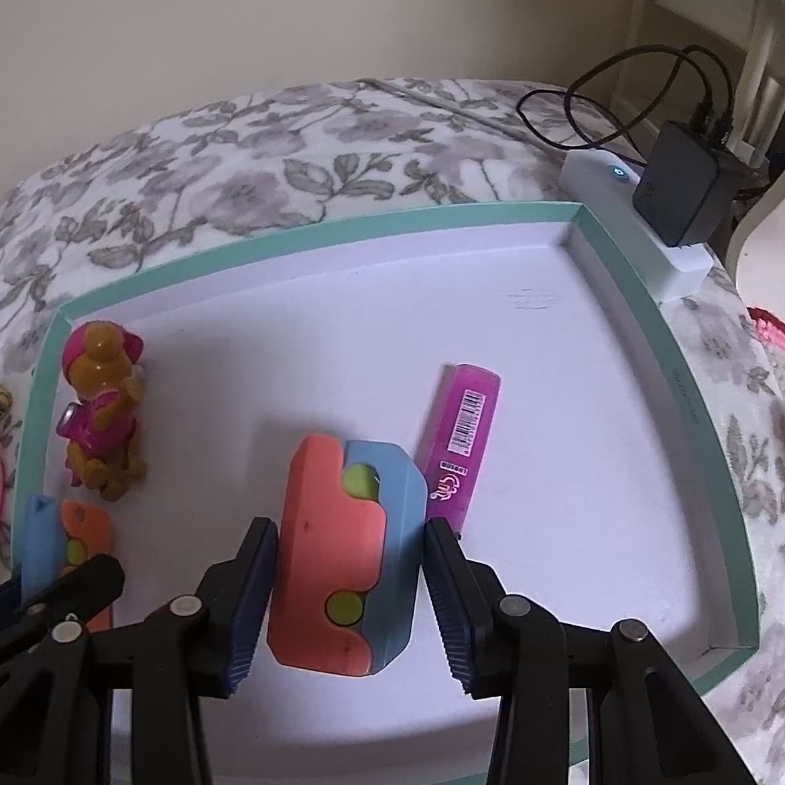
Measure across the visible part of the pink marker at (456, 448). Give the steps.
Physical size ≈ 1.9 cm
Edge pixels: (433, 442), (483, 456)
Size in the image = √((483 − 433)² + (456 − 442)²) = 52 px
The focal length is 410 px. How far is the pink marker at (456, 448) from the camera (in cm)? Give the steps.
Depth = focal length × physical size ÷ size in the image = 410 × 1.9 ÷ 52 = 15.0 cm
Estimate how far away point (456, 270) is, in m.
0.192
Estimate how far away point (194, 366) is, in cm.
18.4
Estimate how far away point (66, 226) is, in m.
0.265
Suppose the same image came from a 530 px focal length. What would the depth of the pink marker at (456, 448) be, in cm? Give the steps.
Depth = focal length × physical size ÷ size in the image = 530 × 1.9 ÷ 52 = 19.4 cm
